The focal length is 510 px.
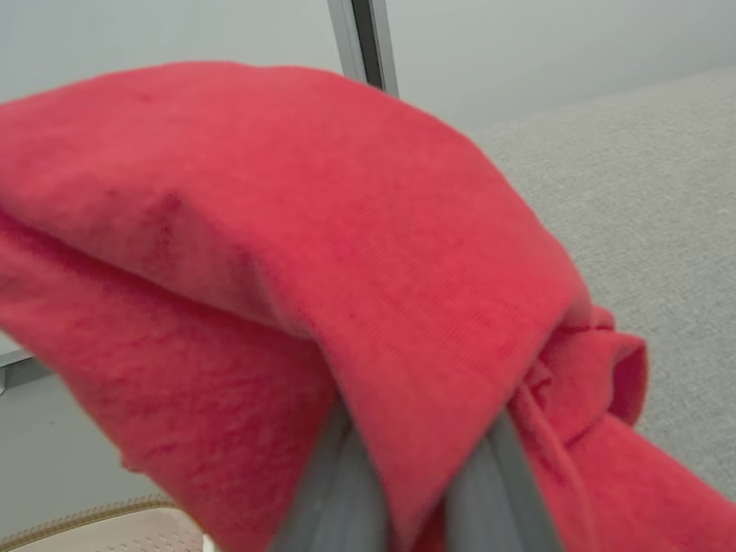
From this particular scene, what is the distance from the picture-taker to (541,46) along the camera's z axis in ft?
2.45

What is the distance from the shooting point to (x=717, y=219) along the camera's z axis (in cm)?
29.6

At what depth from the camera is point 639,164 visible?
0.36 m

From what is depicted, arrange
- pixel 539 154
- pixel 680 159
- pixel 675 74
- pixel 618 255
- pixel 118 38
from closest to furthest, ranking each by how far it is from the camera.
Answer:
1. pixel 618 255
2. pixel 680 159
3. pixel 539 154
4. pixel 118 38
5. pixel 675 74

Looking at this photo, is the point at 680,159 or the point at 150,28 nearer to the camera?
the point at 680,159

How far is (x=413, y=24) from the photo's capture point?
2.276 ft

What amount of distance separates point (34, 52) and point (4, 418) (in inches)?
22.12

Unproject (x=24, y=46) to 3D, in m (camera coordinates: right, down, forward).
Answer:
(-0.397, -0.266, 0.612)

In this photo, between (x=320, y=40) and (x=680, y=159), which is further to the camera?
(x=320, y=40)

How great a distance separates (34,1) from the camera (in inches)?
23.19

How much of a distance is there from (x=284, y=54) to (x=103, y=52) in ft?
0.70

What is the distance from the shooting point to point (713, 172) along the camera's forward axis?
0.33 m

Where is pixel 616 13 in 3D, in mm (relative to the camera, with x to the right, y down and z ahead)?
(386, -410, 737)

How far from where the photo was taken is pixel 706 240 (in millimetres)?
283

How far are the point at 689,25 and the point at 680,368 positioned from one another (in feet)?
2.65

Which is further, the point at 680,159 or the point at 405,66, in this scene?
the point at 405,66

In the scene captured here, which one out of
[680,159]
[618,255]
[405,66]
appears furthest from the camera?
[405,66]

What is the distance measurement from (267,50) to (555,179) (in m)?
0.46

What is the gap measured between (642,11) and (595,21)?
0.279ft

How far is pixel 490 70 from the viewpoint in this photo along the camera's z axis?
0.76 meters

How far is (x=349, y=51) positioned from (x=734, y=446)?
2.161 feet

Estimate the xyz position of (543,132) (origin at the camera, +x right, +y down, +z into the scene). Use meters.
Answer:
(0.163, -0.134, 0.453)

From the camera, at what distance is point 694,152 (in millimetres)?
361
